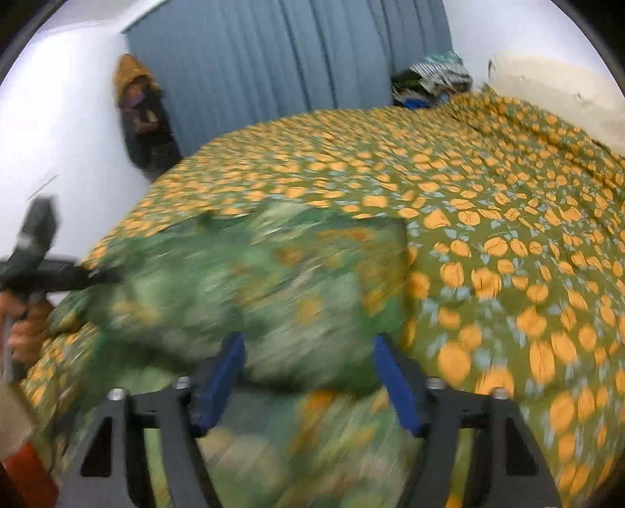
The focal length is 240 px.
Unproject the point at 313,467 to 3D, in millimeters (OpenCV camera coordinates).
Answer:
(4, 148, 136)

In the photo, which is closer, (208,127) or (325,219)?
(325,219)

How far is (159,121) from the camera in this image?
5.214 feet

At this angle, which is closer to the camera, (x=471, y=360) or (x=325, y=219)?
(x=471, y=360)

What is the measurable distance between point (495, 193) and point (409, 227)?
27.4 centimetres

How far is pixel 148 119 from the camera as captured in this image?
1.461 metres

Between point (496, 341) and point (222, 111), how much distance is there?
8.381 feet

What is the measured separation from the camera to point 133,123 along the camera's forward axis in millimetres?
1376

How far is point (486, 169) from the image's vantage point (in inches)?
18.27

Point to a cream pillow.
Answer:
[555, 90]

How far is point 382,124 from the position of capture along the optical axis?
874 millimetres

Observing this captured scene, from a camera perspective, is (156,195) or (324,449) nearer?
(324,449)

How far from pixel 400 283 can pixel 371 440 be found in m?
0.165

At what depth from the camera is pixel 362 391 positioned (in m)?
0.181

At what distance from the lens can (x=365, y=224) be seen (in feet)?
1.046

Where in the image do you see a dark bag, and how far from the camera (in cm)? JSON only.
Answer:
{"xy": [141, 113], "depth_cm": 137.5}

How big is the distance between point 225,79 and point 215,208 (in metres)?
2.056

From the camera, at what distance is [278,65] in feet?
5.102

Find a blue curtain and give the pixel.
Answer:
(293,59)

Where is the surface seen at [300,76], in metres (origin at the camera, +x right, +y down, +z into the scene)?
(-0.070, -1.729, 1.637)
